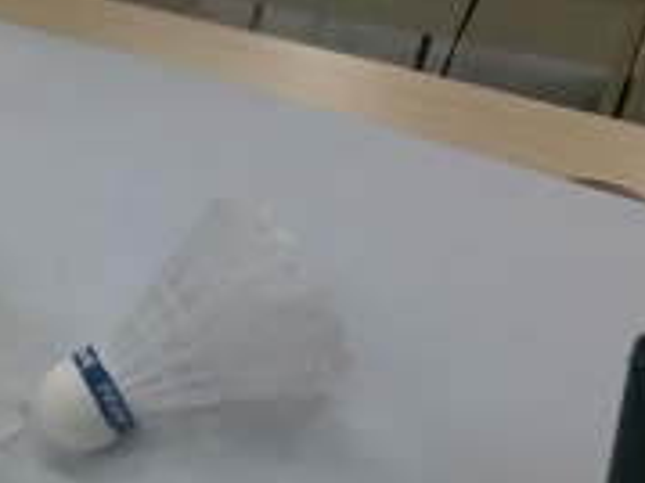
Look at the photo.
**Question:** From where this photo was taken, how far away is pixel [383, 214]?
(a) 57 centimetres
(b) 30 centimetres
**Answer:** (b)

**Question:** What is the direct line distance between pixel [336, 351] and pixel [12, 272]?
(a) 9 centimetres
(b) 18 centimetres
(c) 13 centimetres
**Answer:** (c)

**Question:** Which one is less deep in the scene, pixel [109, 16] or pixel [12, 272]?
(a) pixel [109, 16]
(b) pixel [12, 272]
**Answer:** (b)

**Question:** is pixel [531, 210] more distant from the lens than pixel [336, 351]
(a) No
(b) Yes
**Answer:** (b)

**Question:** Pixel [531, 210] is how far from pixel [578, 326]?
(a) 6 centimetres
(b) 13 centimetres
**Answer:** (a)

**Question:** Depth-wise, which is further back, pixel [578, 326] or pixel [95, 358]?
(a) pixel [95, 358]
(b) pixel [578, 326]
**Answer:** (b)

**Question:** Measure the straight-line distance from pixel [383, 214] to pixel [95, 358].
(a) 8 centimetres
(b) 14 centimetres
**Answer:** (b)

